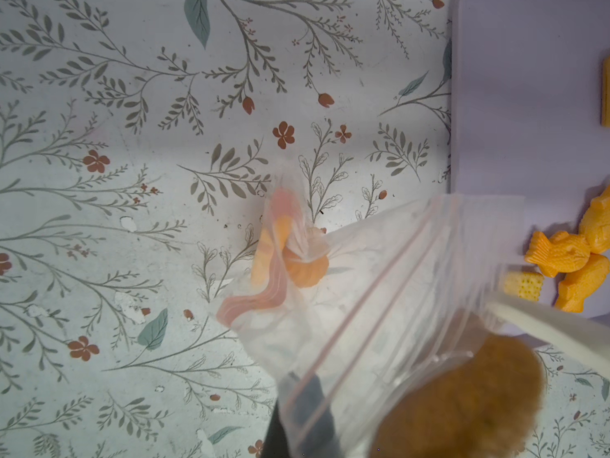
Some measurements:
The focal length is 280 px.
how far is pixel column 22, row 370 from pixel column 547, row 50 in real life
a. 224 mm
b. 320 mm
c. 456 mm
c.
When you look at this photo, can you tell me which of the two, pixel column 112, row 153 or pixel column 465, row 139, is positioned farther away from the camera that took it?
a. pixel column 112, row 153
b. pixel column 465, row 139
b.
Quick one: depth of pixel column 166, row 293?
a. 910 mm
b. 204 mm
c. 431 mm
b.
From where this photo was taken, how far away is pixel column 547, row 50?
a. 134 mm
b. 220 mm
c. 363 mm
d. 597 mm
b.
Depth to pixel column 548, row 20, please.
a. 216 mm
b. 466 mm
a.
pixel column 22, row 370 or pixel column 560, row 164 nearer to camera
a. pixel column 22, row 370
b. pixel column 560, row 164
a.
